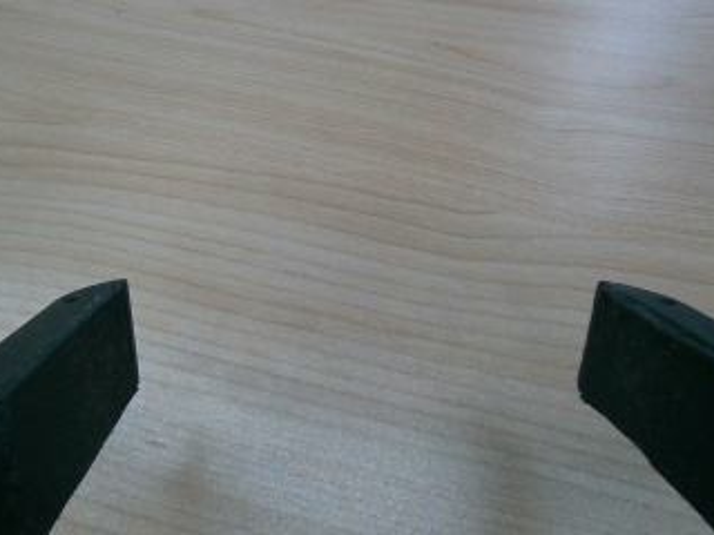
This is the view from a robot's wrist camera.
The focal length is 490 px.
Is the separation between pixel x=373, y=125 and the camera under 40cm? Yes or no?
Yes.
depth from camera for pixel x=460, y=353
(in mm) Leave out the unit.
130
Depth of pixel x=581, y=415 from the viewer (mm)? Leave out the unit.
122
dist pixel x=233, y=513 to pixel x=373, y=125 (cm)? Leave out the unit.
13.7
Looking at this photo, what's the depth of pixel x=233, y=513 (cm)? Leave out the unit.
10.3
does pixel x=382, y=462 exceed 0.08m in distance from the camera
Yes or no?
Yes.
